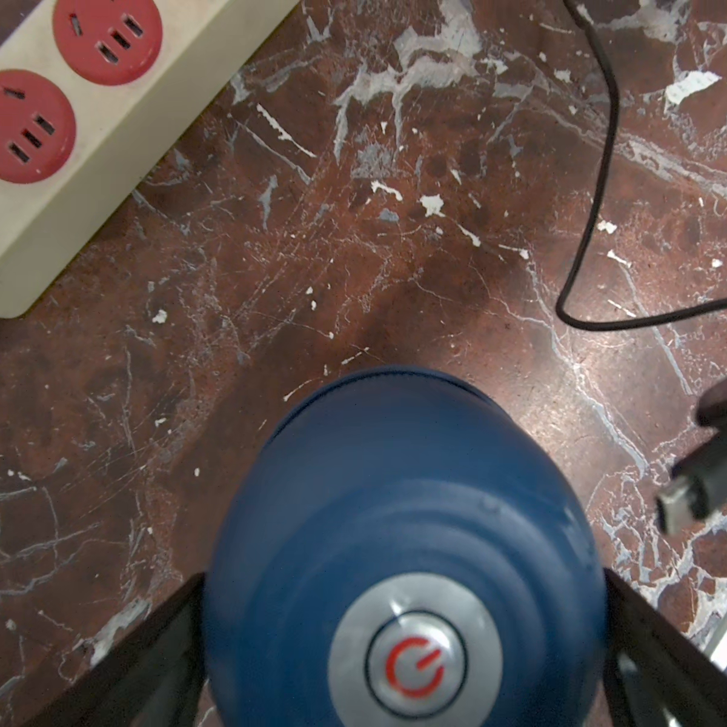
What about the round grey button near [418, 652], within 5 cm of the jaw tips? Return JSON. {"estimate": true}
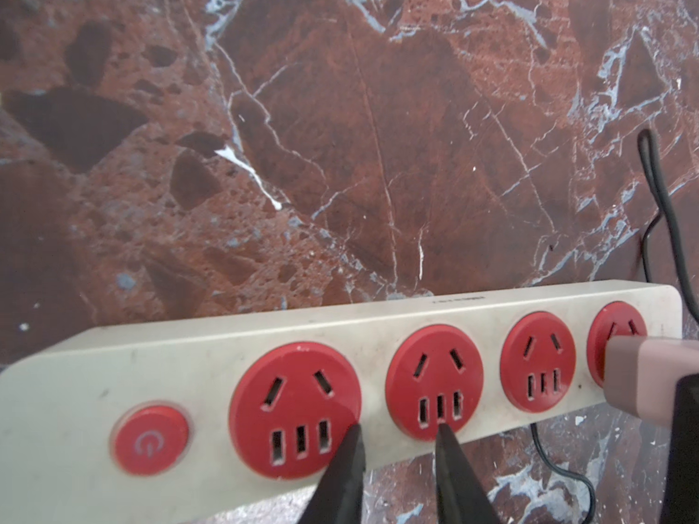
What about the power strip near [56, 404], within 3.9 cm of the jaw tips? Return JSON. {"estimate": false}
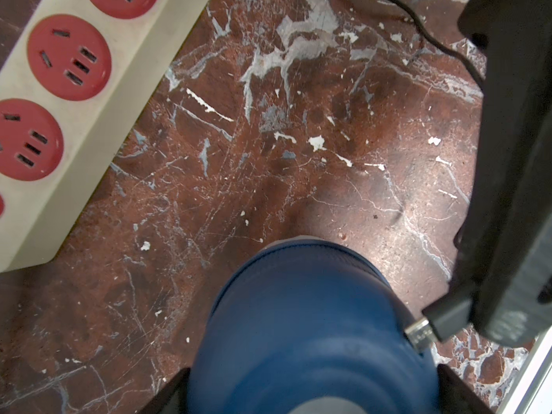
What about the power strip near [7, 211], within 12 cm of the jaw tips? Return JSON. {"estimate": false}
